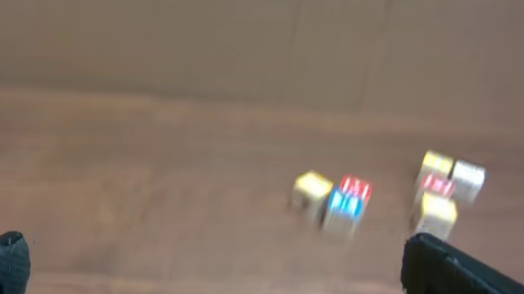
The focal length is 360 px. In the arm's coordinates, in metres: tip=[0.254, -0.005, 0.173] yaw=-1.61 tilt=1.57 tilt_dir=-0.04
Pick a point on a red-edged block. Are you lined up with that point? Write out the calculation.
Red-edged block: pixel (358, 186)
Going straight down, the gripper lands: below the picture
Gap right in the picture ≈ 0.171 m
Gap up in the picture ≈ 0.244 m
Picture right, in the arm's axes = (cos(yaw), sin(yaw)) = (cos(-1.61), sin(-1.61)) = (-0.039, -0.999)
Picture up, in the arm's axes = (-sin(yaw), cos(yaw)) = (0.999, -0.039)
Move = gap right × picture right + gap up × picture up = 0.171 × (-0.039, -0.999) + 0.244 × (0.999, -0.039) = (0.237, -0.180) m
Target = tip + move = (0.254, -0.005) + (0.237, -0.180) = (0.491, -0.185) m
Length of the move = √(0.237² + (-0.180)²) = 0.298 m
Lined up (within 0.02 m)? 0.298 ≥ 0.02, so no
